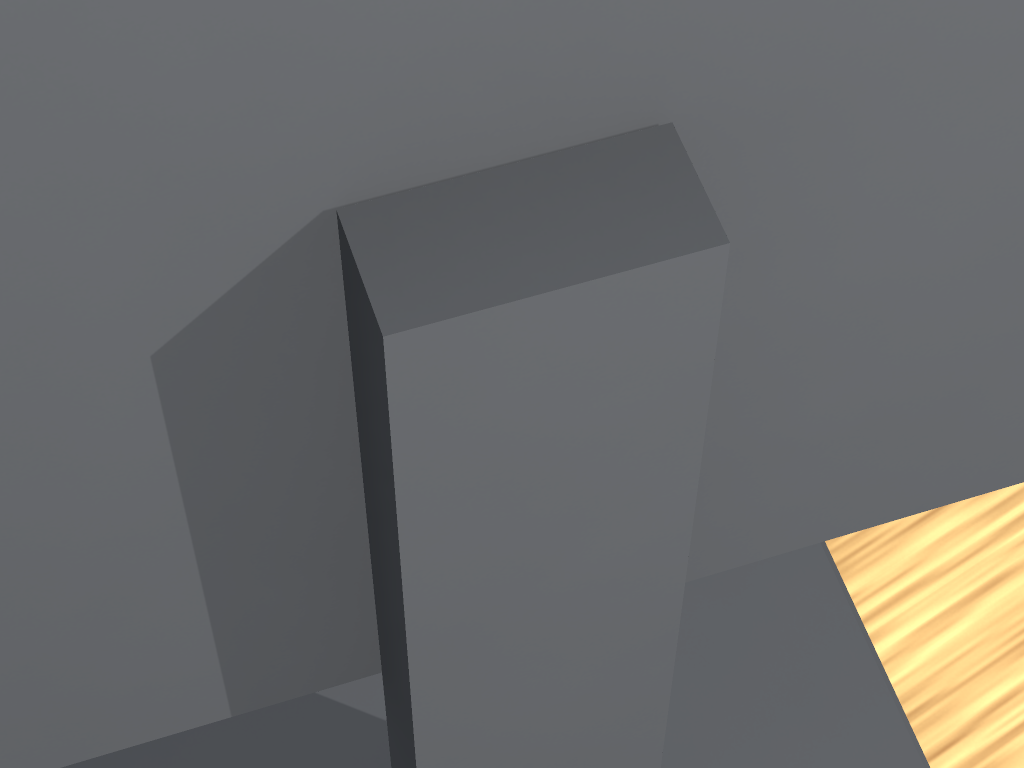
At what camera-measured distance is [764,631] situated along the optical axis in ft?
2.042

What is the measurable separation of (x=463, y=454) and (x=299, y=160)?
60mm

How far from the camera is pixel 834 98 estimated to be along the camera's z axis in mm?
381

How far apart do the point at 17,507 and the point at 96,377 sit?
3.6 cm

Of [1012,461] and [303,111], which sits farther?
[1012,461]

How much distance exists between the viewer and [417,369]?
357 millimetres

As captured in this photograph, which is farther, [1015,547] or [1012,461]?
[1015,547]

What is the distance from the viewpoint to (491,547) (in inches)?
16.13

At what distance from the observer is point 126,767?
60.0cm

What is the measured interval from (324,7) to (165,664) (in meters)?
0.179

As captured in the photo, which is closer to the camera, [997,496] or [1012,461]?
[1012,461]

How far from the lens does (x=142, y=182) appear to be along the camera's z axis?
1.122ft

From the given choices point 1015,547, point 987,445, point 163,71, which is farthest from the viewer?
point 1015,547

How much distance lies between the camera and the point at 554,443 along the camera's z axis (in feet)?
1.272

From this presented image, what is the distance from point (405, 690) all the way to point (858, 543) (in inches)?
8.95

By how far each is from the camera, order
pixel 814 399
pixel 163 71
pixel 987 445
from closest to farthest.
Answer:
pixel 163 71 < pixel 814 399 < pixel 987 445

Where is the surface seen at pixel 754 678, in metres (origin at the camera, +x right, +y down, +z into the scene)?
(0.064, 0.077, 0.615)

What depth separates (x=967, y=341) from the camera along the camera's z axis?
46.1 centimetres

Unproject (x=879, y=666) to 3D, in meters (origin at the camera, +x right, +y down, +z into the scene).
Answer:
(0.097, 0.074, 0.617)

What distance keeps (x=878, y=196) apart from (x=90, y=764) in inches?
11.38

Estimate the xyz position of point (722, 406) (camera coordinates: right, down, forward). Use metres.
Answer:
(0.040, 0.004, 0.450)

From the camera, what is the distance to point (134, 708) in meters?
0.472

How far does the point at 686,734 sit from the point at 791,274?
0.216 m
